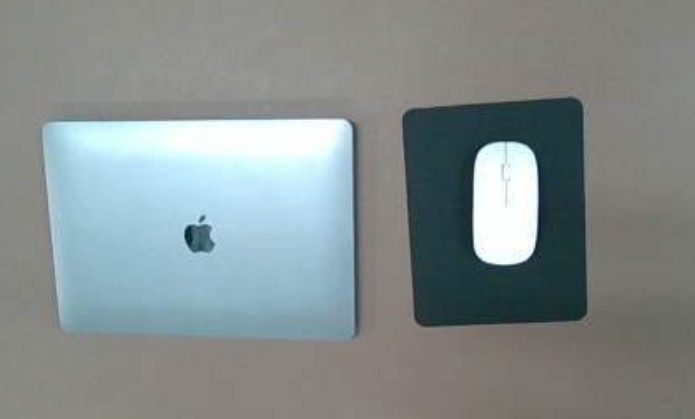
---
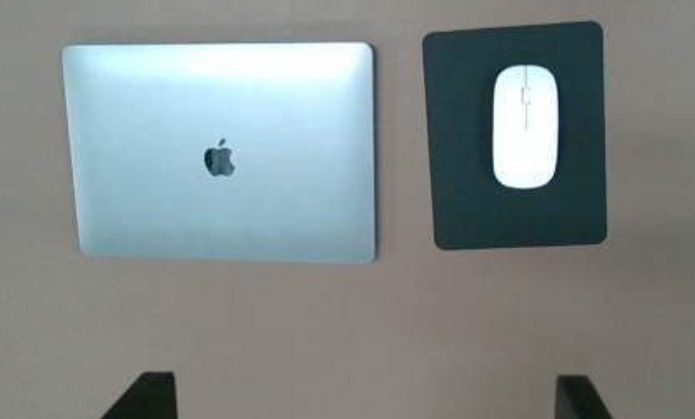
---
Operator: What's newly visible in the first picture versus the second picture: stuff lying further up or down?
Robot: Up
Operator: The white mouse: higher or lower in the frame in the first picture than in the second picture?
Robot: Lower
